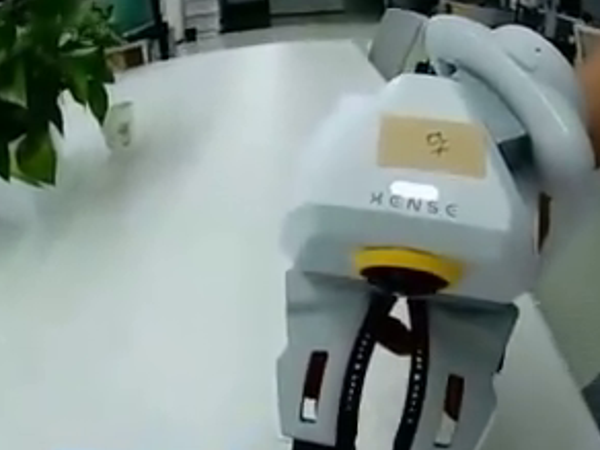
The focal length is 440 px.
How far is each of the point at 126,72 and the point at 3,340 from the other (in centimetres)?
144.6

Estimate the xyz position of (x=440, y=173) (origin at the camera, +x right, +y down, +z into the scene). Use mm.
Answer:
(31, -12, 94)

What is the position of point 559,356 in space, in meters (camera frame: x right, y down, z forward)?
(0.203, 0.097, 0.284)

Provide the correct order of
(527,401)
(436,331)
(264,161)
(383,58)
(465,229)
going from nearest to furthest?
(465,229) → (436,331) → (527,401) → (264,161) → (383,58)

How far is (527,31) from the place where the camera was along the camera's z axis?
0.096m

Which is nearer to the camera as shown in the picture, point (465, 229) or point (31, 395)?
point (465, 229)

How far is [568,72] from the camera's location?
92mm

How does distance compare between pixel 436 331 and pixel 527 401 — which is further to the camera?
pixel 527 401

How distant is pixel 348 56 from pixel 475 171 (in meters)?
1.306

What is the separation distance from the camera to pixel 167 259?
435 mm

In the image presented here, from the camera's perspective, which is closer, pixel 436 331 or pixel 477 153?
pixel 477 153

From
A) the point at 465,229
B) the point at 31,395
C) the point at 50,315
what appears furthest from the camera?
the point at 50,315

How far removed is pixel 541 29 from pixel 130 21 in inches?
194.20

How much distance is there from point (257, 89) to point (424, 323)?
926 millimetres

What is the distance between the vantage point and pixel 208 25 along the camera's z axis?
19.736 ft

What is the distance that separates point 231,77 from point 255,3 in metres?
5.512

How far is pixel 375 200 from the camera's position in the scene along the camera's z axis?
9.5 centimetres

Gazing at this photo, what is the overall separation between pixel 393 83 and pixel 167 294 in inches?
12.98

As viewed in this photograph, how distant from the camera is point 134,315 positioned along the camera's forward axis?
36.8 centimetres

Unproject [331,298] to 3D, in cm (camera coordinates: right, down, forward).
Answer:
(1.2, 2.7, 15.6)

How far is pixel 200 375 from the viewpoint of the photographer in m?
0.306

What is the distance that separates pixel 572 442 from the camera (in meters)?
0.220

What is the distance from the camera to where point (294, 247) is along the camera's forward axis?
0.378 feet
